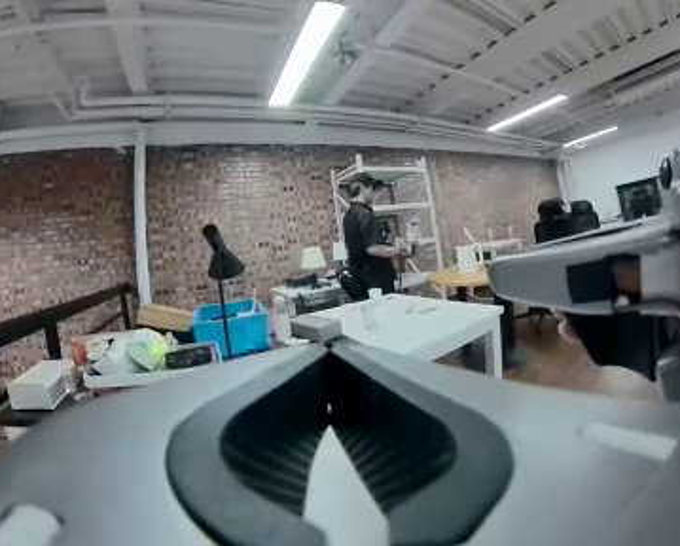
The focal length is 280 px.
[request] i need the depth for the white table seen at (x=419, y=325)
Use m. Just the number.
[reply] 1.18
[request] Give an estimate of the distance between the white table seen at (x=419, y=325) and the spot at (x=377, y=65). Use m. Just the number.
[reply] 2.79
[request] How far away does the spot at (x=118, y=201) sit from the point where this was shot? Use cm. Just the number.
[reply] 233
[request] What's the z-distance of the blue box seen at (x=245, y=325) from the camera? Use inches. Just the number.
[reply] 44
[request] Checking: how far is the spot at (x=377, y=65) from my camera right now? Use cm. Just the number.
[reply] 255
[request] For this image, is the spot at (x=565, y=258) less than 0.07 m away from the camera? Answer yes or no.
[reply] No
